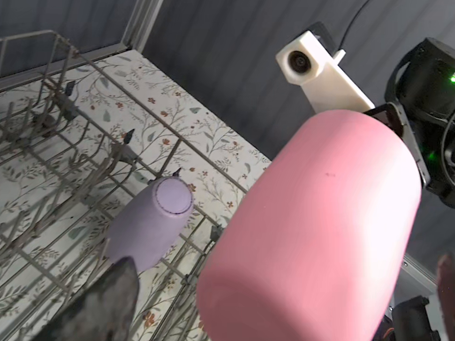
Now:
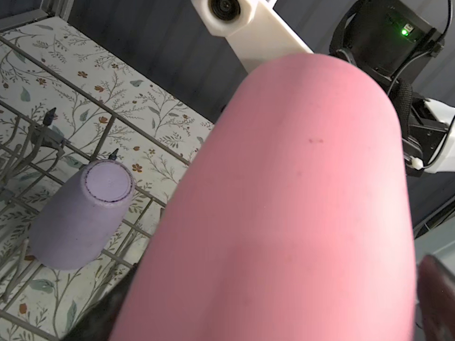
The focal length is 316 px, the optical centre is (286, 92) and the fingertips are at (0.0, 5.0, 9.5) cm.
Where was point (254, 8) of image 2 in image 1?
[322, 65]
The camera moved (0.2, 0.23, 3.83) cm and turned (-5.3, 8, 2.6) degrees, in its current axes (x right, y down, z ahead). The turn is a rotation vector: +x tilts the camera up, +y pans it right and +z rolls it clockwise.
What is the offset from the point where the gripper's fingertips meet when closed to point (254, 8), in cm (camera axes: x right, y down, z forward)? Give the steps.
Match in image 1: (322, 65)
Lens distortion: small, but non-square pixels can throw off triangulation
Estimated depth ≈ 19.4 cm
Right of the camera ≈ -2.0 cm
Down from the camera ≈ -4.9 cm
Offset = (right, down, depth) − fingertips = (-2.0, -4.9, 19.4) − (0.0, 5.0, 9.5) = (-2.0, -9.9, 9.9) cm
Between the fingers? no
